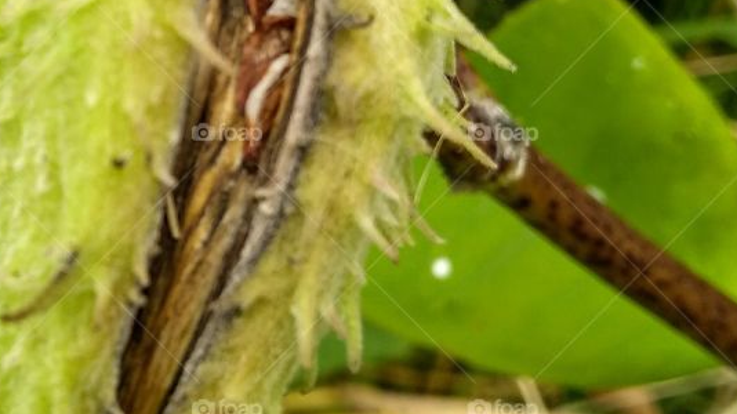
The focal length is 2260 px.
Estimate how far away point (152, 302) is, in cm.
13.4
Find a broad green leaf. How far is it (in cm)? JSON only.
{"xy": [610, 153], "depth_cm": 22.3}
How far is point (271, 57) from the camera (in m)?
0.134
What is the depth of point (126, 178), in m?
0.129
